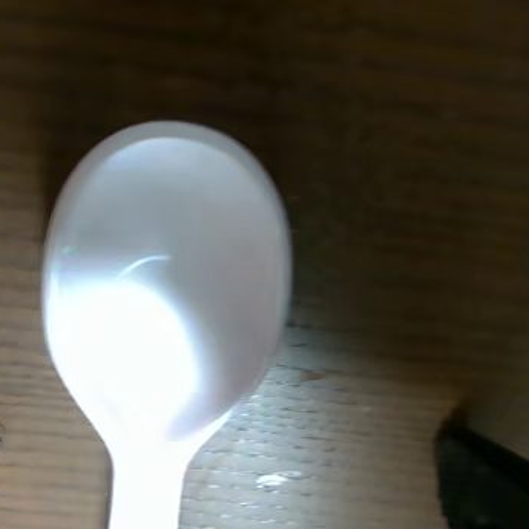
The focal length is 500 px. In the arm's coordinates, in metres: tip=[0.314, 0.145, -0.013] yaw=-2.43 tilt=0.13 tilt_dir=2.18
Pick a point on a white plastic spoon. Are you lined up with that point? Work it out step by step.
White plastic spoon: at (166, 270)
Spot straight below the gripper: (202, 447)
Gap right in the picture ~ -0.004 m
Gap up in the picture ~ 0.044 m
Picture right, in the arm's axes = (cos(yaw), sin(yaw)) = (cos(-2.43), sin(-2.43)) = (-0.757, -0.653)
Picture up, in the arm's axes = (-sin(yaw), cos(yaw)) = (0.653, -0.757)
Move = gap right * picture right + gap up * picture up = -0.004 * (-0.757, -0.653) + 0.044 * (0.653, -0.757) = (0.032, -0.031) m
New position = tip + move = (0.314, 0.145) + (0.032, -0.031) = (0.346, 0.114) m
Length of the move = sqrt(0.032**2 + (-0.031)**2) = 0.045 m
Lined up (within 0.02 m)? 0.045 >= 0.02, so no
